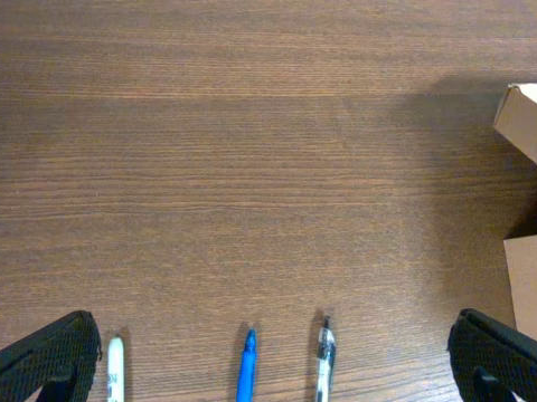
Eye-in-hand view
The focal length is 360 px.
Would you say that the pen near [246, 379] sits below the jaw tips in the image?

yes

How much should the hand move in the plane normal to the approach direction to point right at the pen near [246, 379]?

left 2.6 centimeters, down 17.1 centimeters

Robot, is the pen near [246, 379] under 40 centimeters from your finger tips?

yes

